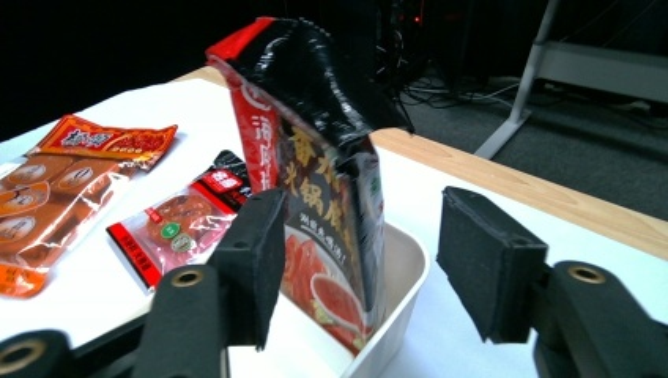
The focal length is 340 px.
Would you say the point at (653, 226) sits under 0.14 m away from the camera?
Answer:
Nope
What's the distance to the point at (616, 136) from the camera position in m?
Answer:
1.514 m
how far the point at (621, 19) from the point at (183, 120)
I need it in m.
Answer:
1.767 m
Give the 3D distance separating the point at (653, 226) and the point at (619, 273). I need it in m.
Answer:
0.097 m
Give me the direct distance from the point at (44, 186) to the point at (616, 136). I need it in m.
Answer:
1.963 m
What is the distance between the camera and the point at (107, 169) in m?
Answer:
0.398 m
What is the depth value of the point at (619, 273) in m?
Answer:
0.281 m
The point at (621, 19): how much farther than the point at (44, 186) in m?
Answer:
1.020 m
